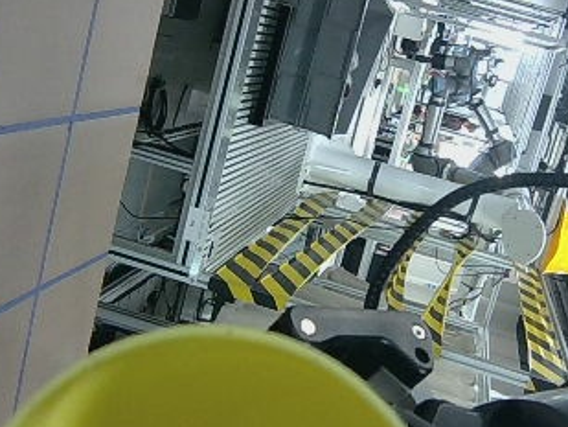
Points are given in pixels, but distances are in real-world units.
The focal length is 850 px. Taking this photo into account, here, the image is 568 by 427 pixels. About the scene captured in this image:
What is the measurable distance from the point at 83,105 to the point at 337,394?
3.366 ft

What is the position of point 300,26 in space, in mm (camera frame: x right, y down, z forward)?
(41, -454, 2069)

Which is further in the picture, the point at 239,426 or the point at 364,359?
the point at 364,359

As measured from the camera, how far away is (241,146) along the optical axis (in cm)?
207.9

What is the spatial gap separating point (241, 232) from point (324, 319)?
83.81 inches

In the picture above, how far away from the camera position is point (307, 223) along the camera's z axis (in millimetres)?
2706

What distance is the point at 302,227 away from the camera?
2665 millimetres

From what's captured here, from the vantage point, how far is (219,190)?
1992 millimetres

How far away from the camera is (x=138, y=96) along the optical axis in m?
1.32

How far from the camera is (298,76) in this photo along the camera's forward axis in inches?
82.33

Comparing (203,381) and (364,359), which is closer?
(203,381)

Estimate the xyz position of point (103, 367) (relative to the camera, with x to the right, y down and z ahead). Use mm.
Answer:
(-35, 30, 171)

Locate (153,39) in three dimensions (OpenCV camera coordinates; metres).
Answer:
(-0.197, -0.264, 1.312)

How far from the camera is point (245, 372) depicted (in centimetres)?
18.2

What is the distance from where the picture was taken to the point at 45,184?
1112 mm

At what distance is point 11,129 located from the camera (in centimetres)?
99.5

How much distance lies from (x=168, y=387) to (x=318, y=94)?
76.20 inches

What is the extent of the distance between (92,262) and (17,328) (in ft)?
0.69

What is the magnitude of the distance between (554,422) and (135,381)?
13.7cm

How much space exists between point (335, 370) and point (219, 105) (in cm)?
176.3
